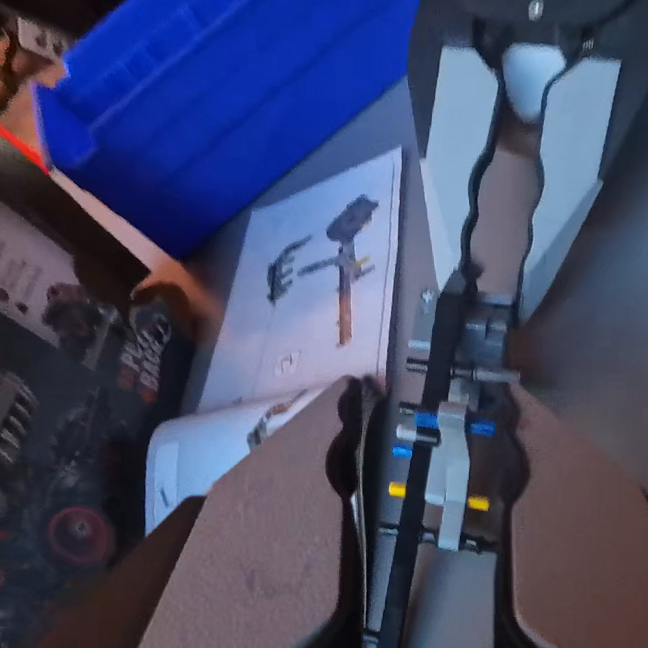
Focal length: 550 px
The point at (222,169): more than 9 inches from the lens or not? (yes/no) yes
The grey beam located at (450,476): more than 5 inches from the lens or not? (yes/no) yes
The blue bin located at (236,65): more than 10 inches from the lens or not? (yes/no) yes
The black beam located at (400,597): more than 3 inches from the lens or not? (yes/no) yes
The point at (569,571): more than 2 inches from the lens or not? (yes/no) yes
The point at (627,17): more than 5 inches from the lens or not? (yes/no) yes
